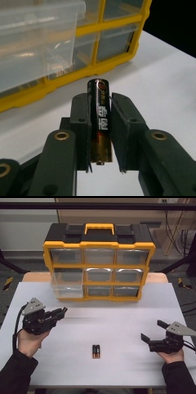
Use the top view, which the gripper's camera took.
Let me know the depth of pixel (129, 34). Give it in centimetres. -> about 42.3cm
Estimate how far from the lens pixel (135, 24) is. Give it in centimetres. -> about 39.9cm
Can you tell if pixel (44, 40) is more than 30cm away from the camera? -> no
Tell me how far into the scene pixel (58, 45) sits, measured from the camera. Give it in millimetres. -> about 189mm
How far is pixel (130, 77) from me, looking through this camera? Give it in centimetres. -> about 42.9cm
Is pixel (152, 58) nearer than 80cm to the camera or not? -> yes
